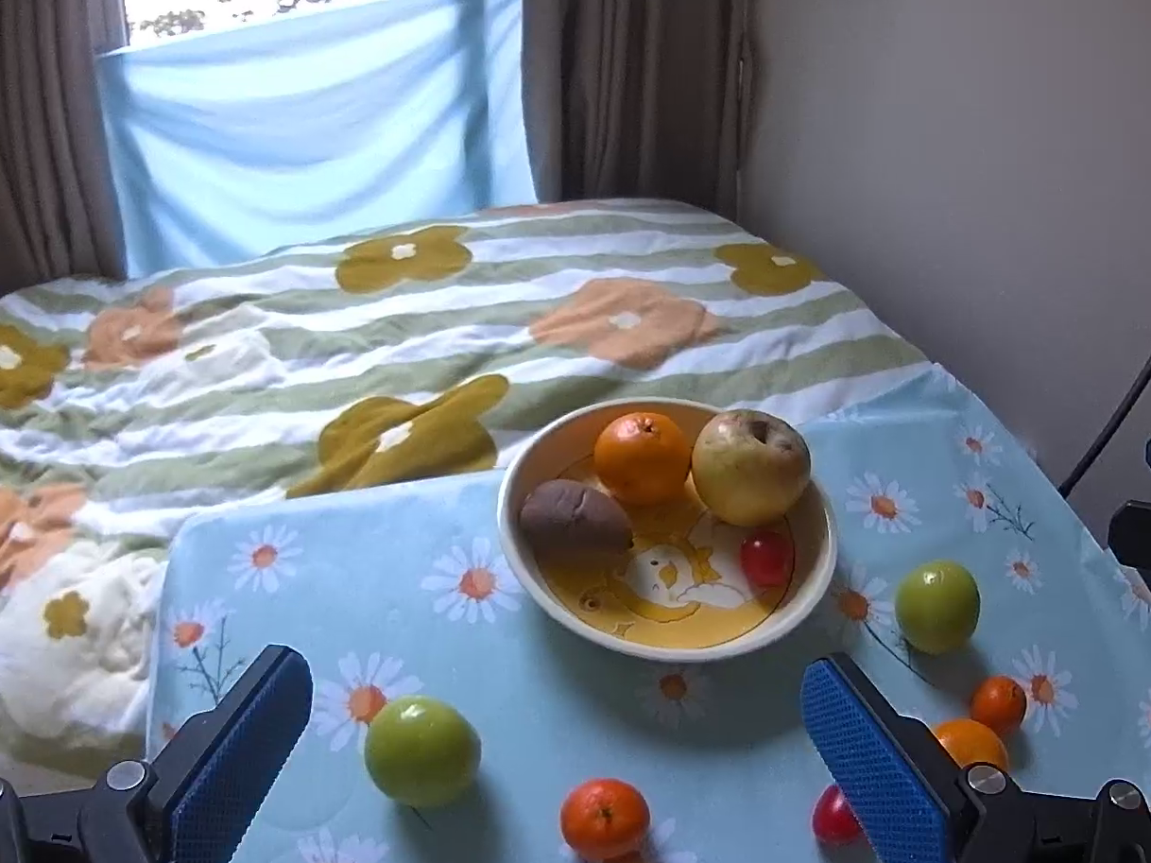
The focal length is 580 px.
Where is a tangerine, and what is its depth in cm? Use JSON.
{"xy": [644, 451], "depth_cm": 33.6}
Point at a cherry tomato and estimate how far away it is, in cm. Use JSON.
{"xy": [764, 553], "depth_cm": 30.9}
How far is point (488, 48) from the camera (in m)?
1.157
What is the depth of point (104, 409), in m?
0.747
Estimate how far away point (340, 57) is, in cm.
105.5
